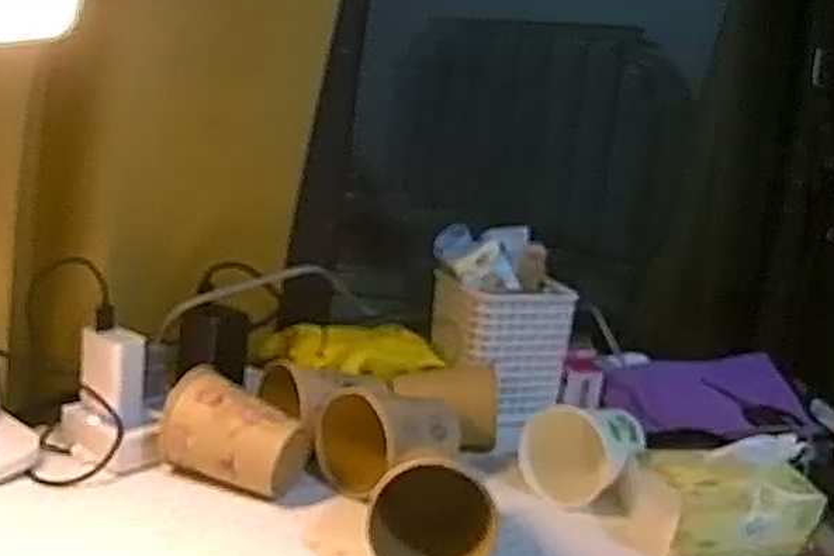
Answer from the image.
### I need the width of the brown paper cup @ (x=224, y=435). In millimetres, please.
Approximately 59 millimetres.

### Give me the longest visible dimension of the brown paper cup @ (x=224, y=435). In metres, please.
Approximately 0.100 metres.

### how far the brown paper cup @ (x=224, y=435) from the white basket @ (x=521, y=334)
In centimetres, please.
Just about 27.9 centimetres.

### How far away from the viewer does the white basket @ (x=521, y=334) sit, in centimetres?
The camera is 70.0 centimetres from the white basket @ (x=521, y=334).

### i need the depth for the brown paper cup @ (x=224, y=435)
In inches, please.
I'd say 21.3 inches.

